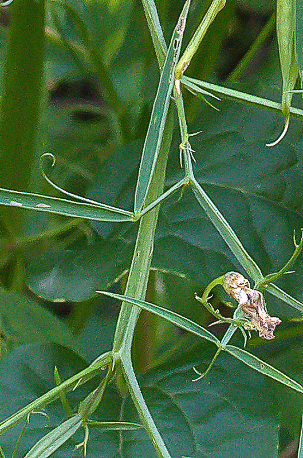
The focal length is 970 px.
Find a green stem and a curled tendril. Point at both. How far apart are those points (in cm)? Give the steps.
Green stem: pixel (142, 249), depth ≈ 21.8 cm
Curled tendril: pixel (58, 187), depth ≈ 22.1 cm
Gap across the image ≈ 2.4 cm
Depth gap = 22.1 − 21.8 = 0.3 cm
Straight-line distance = √(gap across the image² + depth gap²) = √(2.4² + 0.3²) = 2.4 cm
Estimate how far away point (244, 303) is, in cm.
20.1
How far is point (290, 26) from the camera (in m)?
0.209
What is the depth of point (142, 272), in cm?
21.6
